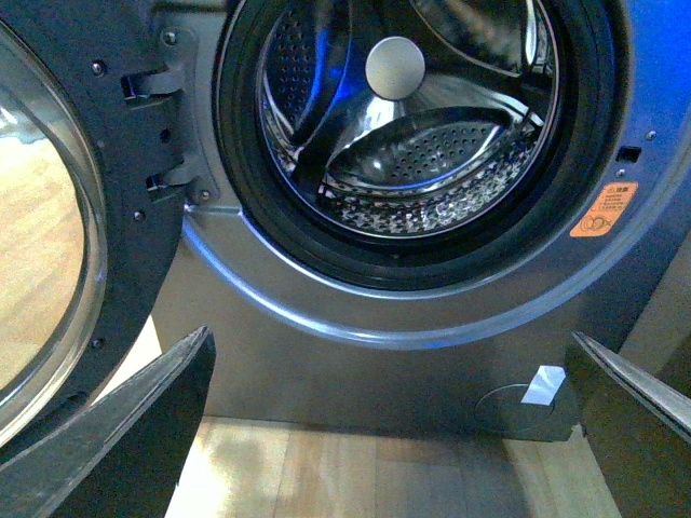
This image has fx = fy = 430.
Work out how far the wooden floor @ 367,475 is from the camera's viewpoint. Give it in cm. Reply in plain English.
By my estimate, the wooden floor @ 367,475 is 63.0 cm from the camera.
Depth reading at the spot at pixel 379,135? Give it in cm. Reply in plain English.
The spot at pixel 379,135 appears at a camera distance of 84.7 cm.
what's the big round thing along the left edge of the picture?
the machine's open door
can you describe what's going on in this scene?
a front-loading washer or dryer stands on a wooden floor with its round door swung open to the left, showing an empty-looking metal drum. it has a dark grey front with an orange sticker beside the opening. two dark gripper fingers reach in from the lower left and right.
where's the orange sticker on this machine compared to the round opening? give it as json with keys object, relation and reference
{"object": "orange sticker", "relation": "next to", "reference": "round opening"}
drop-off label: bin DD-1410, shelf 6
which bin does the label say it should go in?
it should go in bin DD-1410.
